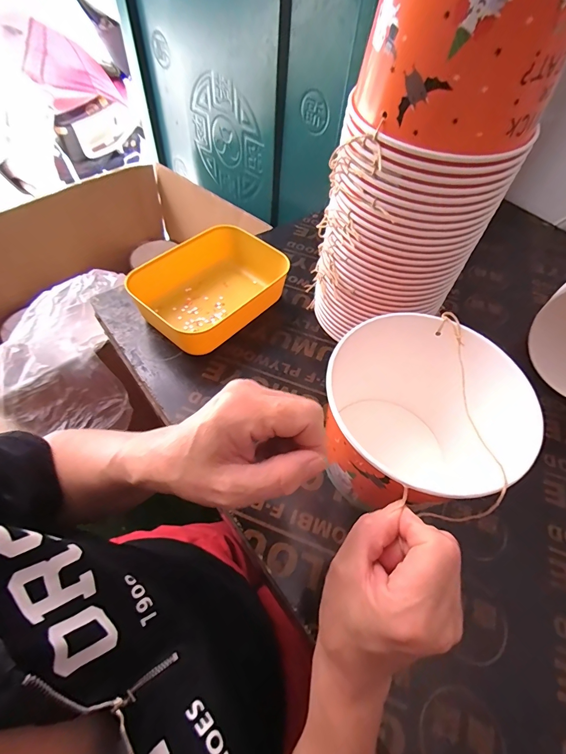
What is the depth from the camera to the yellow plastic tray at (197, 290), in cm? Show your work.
Edges: (151, 325), (266, 242)
Real size across the line of sight ~ 19.3 cm
Apparent size = sqrt((266 - 151)**2 + (325 - 242)**2) = 142 px
Focal length ~ 350 px
Depth = focal length * real size / apparent size = 350 * 19.3 / 142 = 47.6 cm
